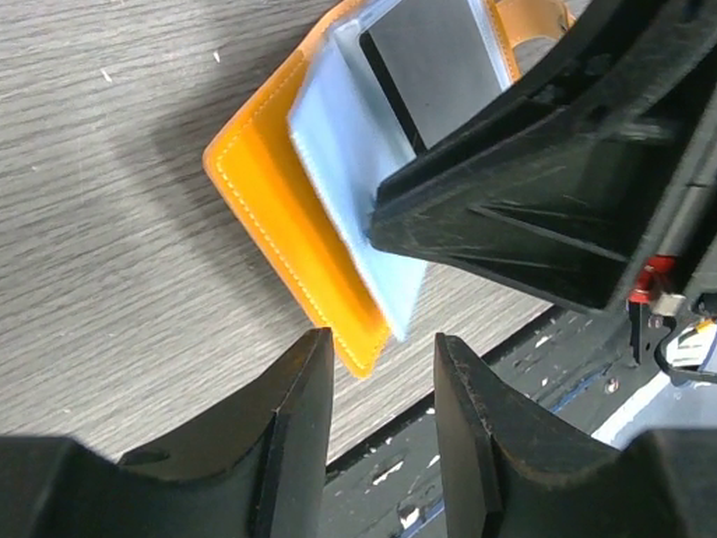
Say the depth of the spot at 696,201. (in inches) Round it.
6
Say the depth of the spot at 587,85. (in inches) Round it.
7
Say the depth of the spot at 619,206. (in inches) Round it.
7
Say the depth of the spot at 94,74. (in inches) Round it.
7
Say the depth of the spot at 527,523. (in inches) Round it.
2
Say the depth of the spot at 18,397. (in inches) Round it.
7
